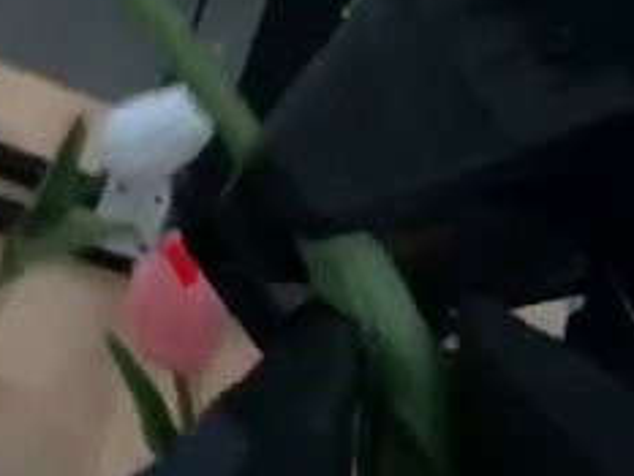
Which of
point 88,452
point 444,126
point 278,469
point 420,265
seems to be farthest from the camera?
point 88,452

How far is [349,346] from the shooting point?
0.299ft

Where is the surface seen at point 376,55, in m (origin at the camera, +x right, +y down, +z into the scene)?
(0.008, -0.025, 0.117)

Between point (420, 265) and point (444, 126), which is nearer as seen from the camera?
point (444, 126)

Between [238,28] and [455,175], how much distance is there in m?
2.518

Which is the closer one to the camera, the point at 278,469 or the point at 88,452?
the point at 278,469

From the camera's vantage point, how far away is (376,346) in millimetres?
103

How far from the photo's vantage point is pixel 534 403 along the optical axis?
78 mm

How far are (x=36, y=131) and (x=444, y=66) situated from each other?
2.171 feet

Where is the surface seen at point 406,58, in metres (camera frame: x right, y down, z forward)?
(0.012, -0.024, 0.119)

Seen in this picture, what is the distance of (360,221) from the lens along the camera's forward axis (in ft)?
0.351

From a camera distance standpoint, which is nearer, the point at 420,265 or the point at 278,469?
the point at 278,469

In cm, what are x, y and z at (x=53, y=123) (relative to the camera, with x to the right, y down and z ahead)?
(-22.3, -9.7, 74.6)

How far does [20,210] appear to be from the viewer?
2.153 ft

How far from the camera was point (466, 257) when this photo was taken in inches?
5.98

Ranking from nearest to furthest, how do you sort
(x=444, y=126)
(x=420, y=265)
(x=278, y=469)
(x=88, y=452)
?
(x=278, y=469) < (x=444, y=126) < (x=420, y=265) < (x=88, y=452)

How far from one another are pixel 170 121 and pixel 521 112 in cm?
22.8

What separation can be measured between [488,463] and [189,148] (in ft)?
0.857

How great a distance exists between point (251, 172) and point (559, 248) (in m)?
0.072

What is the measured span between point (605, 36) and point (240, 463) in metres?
0.090

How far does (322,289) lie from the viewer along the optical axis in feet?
0.352

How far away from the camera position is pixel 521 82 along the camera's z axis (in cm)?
12.3

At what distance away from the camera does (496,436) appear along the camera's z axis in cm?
8.7
